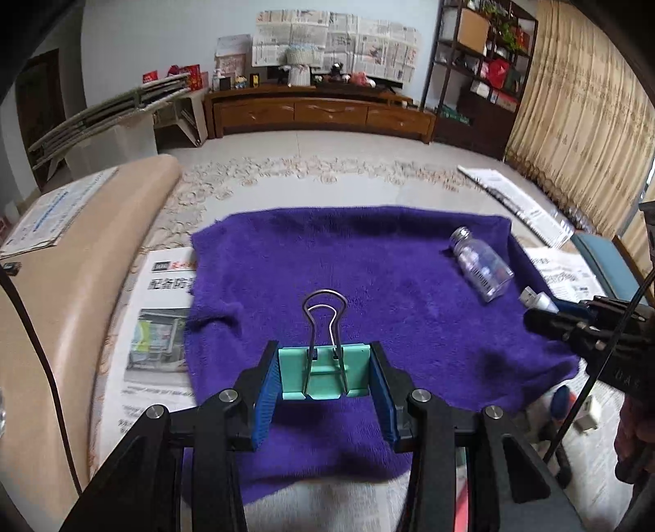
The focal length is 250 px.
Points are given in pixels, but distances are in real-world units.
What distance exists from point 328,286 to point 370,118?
6.515 ft

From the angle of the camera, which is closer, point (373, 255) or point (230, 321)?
point (230, 321)

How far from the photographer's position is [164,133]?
143.2cm

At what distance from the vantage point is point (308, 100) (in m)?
1.492

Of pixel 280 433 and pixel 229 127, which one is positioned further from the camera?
pixel 229 127

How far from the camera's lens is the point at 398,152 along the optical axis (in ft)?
5.182

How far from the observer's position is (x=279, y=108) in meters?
1.517

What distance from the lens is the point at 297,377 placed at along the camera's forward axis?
0.360 feet

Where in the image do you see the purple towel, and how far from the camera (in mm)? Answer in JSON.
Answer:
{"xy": [368, 303], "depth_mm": 208}

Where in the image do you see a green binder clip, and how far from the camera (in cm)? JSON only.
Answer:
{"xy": [325, 374], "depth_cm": 11.0}

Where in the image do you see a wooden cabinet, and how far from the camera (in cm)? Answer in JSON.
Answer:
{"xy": [319, 112], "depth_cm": 158.4}

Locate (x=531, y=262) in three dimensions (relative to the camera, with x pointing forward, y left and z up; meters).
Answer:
(0.221, -0.246, 0.026)

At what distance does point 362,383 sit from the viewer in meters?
0.111

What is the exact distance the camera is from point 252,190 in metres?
0.320

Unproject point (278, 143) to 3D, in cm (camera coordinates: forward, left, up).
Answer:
(151.5, 31.0, 97.5)

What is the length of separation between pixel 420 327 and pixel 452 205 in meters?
0.249

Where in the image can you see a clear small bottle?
(481, 264)

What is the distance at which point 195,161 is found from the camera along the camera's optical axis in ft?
4.407

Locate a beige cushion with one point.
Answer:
(61, 286)

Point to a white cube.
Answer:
(587,413)

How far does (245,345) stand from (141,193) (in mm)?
254

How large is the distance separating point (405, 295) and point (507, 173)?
2.596 meters

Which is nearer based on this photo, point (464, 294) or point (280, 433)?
point (280, 433)
